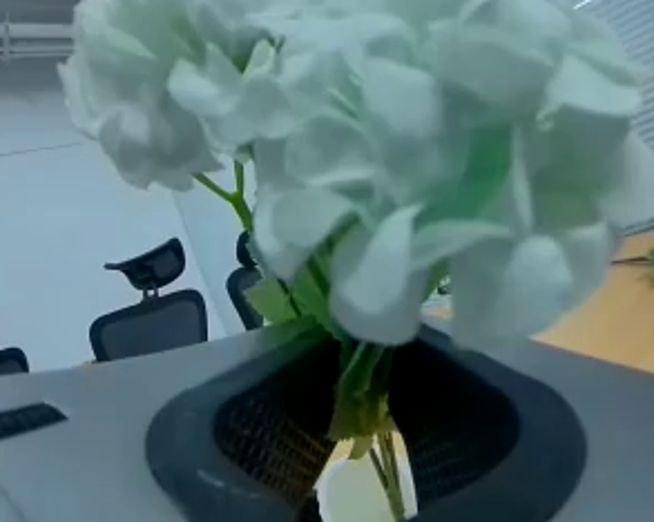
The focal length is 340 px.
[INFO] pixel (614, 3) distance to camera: 46.4 cm
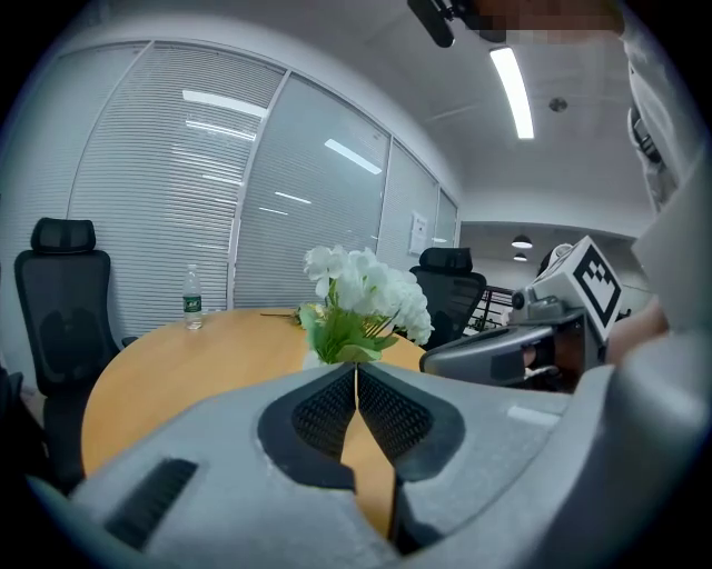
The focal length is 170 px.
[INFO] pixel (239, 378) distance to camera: 31.5 cm
